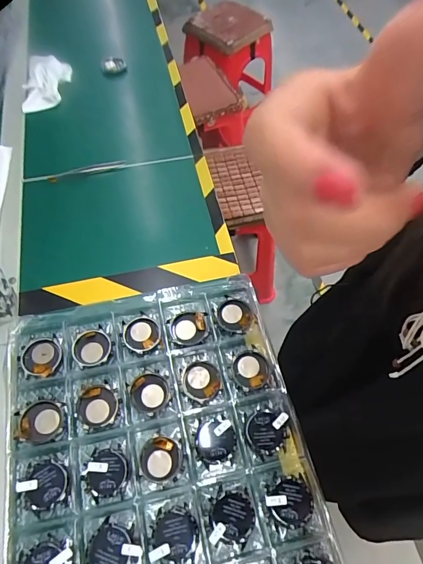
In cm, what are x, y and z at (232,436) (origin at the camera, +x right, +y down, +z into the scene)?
(2.2, 16.4, 40.8)

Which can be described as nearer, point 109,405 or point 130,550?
point 130,550

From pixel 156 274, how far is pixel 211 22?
1369 millimetres

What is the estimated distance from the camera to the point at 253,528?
37.2 cm

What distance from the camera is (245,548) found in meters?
0.364

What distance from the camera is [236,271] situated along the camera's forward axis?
21.41 inches

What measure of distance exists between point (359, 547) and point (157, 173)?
1048 mm

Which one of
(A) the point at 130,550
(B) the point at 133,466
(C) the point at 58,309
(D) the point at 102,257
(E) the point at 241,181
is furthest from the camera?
(E) the point at 241,181

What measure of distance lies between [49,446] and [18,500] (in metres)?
0.054

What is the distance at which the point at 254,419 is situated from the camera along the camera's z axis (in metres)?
0.416

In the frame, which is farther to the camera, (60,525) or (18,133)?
(18,133)

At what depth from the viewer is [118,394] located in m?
0.429

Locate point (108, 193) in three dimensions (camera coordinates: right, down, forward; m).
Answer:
(-0.181, -0.156, 0.672)

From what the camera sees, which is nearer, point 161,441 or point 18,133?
point 161,441

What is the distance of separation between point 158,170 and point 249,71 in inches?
47.85

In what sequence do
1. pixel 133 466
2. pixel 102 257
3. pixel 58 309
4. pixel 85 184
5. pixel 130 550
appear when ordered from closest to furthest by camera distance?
pixel 130 550 → pixel 133 466 → pixel 58 309 → pixel 85 184 → pixel 102 257

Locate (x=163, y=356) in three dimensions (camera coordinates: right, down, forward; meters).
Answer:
(-0.056, 0.088, 0.453)

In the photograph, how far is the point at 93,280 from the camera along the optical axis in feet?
1.706

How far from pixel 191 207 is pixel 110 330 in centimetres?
35.3

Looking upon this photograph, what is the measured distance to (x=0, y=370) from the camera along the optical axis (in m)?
0.445

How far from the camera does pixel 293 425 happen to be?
42.0cm

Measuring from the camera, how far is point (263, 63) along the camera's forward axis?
62.97 inches

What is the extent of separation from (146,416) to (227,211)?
670 mm
